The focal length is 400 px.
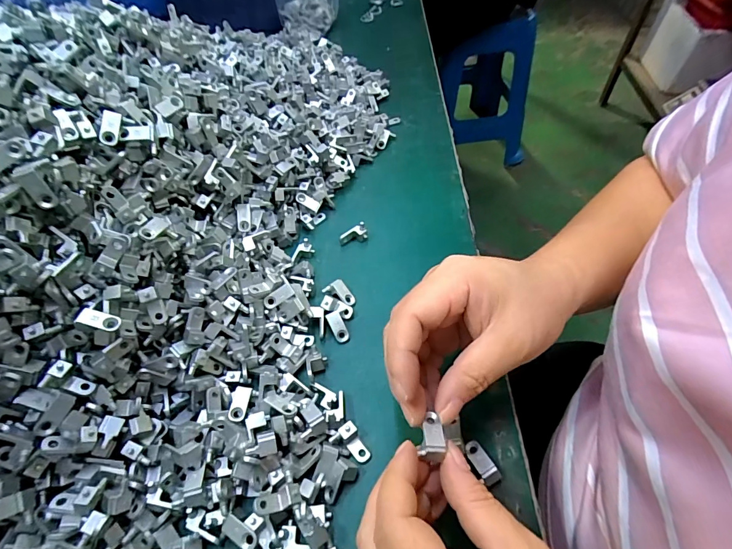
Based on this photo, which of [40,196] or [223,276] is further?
[223,276]

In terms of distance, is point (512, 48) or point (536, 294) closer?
point (536, 294)

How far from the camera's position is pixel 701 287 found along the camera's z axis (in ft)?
0.612

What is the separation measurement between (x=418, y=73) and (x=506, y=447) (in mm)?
456

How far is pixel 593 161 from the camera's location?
1430mm

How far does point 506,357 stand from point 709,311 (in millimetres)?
92

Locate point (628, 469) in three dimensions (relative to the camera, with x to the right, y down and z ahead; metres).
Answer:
(0.137, 0.101, 0.206)

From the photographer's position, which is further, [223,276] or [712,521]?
[223,276]

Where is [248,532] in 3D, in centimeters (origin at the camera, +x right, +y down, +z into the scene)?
(-6.2, 13.6, 20.9)

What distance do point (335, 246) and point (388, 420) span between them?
15.4 centimetres

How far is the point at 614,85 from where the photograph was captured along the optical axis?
1.499m

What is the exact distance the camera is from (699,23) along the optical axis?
1.073 meters

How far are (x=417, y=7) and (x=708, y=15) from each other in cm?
100.5

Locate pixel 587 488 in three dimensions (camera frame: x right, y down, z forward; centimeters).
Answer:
(14.7, 14.2, 26.3)

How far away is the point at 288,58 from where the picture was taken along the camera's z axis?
46.5 cm

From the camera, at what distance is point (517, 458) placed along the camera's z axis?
23.6 cm

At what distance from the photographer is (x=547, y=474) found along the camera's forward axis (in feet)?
0.960

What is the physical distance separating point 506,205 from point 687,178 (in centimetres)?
112.1

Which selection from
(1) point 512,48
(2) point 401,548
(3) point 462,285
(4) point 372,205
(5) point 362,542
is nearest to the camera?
(2) point 401,548

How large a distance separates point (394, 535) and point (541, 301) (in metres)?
0.131

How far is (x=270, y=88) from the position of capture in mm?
394

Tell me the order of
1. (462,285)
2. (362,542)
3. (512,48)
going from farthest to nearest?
(512,48) > (462,285) > (362,542)

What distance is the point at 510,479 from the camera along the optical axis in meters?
0.230
